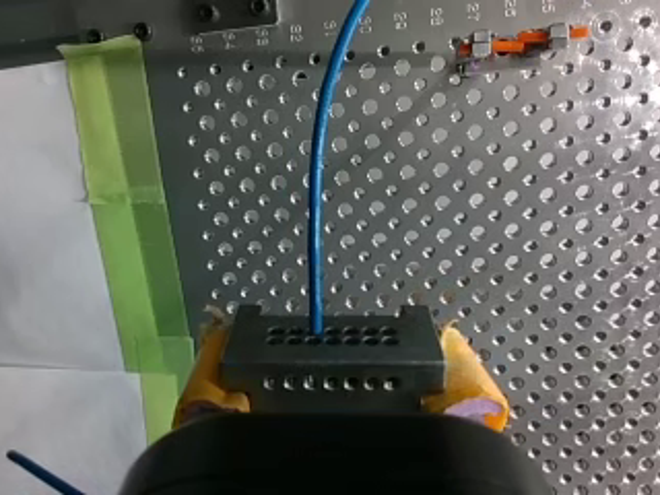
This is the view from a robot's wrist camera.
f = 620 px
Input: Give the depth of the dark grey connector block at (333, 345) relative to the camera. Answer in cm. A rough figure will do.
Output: 12 centimeters
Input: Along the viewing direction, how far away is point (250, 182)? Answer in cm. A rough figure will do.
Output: 39 centimeters
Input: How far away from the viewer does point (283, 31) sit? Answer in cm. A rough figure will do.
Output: 36 centimeters
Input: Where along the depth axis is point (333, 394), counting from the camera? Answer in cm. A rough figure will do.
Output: 11 centimeters
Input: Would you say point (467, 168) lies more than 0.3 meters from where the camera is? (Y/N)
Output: Y
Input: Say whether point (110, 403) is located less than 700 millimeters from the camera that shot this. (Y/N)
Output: Y
